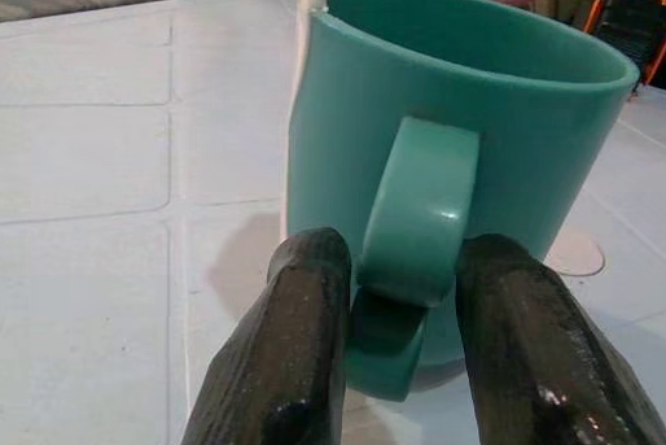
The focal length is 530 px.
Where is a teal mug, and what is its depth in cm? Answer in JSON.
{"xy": [454, 114], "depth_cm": 9.8}
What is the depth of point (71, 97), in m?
0.269
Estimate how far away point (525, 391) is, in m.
0.062
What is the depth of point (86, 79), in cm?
29.2
